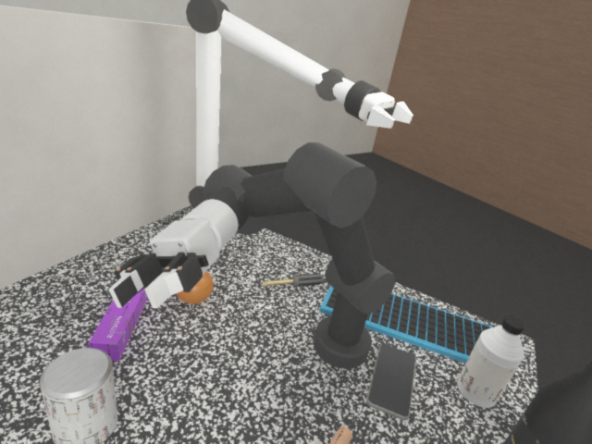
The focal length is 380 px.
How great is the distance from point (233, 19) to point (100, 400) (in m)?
0.665

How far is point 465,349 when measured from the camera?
28.43 inches

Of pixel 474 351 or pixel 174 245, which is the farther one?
pixel 474 351

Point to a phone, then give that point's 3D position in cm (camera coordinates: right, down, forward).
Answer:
[392,382], at (16.5, 27.2, 63.4)

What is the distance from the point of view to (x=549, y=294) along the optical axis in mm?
2418

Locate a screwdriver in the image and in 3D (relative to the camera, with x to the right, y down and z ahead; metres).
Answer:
[299,280], at (0.009, 0.128, 0.827)

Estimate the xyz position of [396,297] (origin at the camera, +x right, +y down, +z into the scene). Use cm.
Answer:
(22.5, 16.7, 83.2)

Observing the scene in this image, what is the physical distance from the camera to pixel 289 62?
0.772 m

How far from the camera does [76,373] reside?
0.455 metres

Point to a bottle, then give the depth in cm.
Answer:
[492,363], 58.6 cm

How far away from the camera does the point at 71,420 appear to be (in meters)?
0.448

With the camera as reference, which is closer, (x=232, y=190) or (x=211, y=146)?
(x=232, y=190)

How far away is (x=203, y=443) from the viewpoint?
512 millimetres

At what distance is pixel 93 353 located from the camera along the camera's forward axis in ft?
1.583

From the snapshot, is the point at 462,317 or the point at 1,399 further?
the point at 462,317

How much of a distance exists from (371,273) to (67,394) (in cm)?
41.6

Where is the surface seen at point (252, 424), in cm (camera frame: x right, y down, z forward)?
(-6.1, 29.0, 54.5)

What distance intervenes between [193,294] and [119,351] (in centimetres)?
15.3

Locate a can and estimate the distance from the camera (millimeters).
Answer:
(80, 397), 435 millimeters

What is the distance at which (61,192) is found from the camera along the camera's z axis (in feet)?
2.445

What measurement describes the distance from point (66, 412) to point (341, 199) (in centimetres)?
39.7
